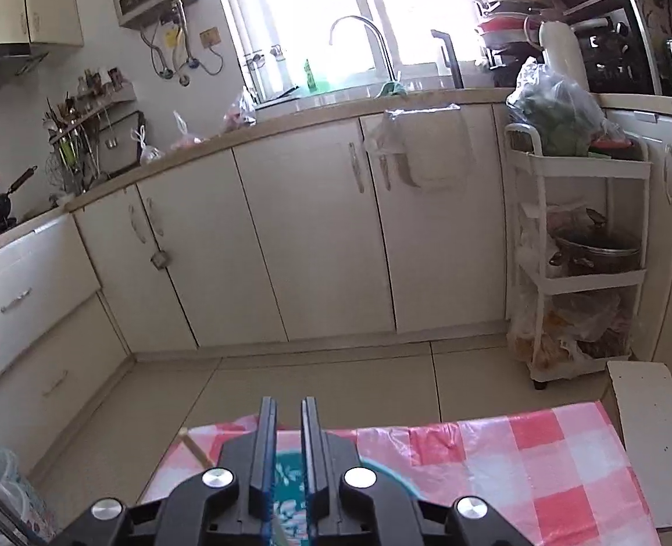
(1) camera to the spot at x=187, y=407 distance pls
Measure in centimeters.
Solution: Its depth is about 105.5 centimeters.
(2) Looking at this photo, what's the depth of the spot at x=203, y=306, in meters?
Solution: I'd estimate 1.208 meters.
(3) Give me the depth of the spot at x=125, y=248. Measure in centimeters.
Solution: I'd estimate 113.2 centimeters.
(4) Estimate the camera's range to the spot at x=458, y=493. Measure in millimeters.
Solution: It's roughly 261 millimeters from the lens.
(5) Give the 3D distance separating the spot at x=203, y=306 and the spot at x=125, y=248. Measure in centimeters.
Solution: 36.7 centimeters
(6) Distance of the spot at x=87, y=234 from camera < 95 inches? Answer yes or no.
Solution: Yes.
